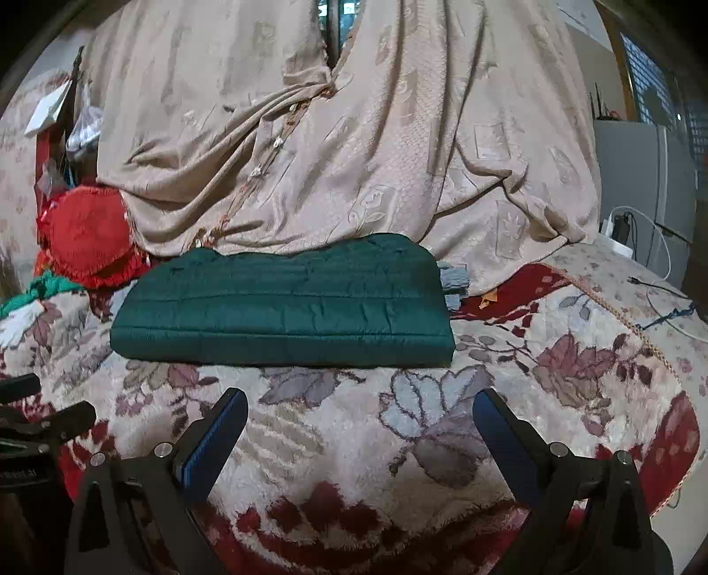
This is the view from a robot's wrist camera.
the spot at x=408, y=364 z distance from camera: 293 mm
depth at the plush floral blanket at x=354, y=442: 213 mm
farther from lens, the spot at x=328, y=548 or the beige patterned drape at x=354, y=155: the beige patterned drape at x=354, y=155
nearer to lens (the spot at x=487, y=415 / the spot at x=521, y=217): the spot at x=487, y=415
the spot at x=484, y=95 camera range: 512 mm
